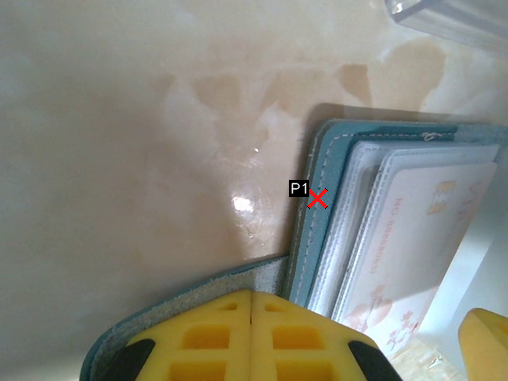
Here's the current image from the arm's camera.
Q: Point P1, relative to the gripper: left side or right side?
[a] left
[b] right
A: [b] right
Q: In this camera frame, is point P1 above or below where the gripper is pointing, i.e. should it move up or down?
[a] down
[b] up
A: [b] up
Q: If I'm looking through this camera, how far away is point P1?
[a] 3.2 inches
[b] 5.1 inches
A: [a] 3.2 inches
